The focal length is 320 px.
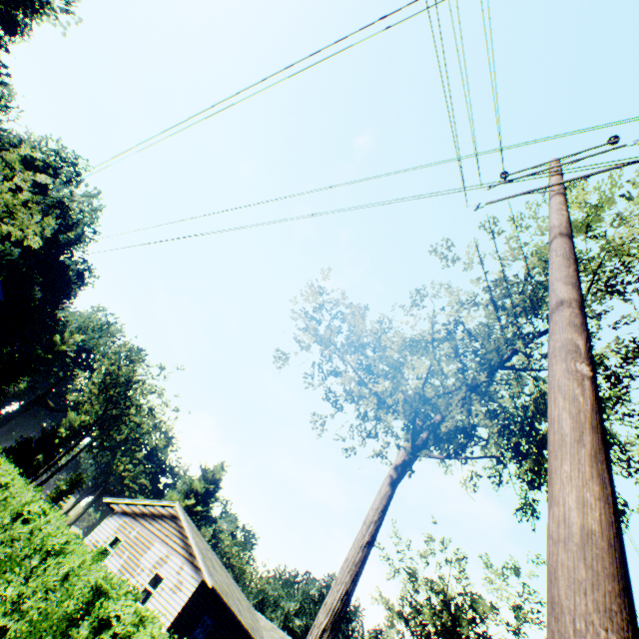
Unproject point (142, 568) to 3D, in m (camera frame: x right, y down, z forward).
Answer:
(-10.55, 14.83, 19.02)

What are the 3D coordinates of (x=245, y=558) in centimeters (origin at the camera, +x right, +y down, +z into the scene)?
(-1797, 5777, 7719)

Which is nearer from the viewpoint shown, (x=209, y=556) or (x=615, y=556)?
(x=615, y=556)

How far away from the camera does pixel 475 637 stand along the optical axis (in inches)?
1161

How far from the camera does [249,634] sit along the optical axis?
1912 centimetres

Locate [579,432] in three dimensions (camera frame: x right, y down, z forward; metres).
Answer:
(1.12, 0.49, 1.38)

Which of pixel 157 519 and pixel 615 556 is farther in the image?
pixel 157 519

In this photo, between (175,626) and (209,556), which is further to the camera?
(209,556)

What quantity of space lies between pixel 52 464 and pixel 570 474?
61804 millimetres

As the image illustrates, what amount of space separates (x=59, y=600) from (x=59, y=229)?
2635 inches

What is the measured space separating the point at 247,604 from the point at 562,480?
33.1 meters

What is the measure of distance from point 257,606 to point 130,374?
49.9 m

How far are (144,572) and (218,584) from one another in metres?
4.65

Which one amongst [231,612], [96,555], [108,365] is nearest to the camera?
[96,555]

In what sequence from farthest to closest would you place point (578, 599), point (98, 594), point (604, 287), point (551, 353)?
point (604, 287), point (98, 594), point (551, 353), point (578, 599)

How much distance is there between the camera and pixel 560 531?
3.63 ft

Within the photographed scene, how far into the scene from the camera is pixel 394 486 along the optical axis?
10695 mm

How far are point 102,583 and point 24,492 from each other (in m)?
5.33

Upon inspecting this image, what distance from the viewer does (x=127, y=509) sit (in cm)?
2309

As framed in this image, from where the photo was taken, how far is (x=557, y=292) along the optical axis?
2410 mm

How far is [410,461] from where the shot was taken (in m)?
11.1

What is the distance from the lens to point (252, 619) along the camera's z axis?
23.0 metres

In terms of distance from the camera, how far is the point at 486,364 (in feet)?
30.6
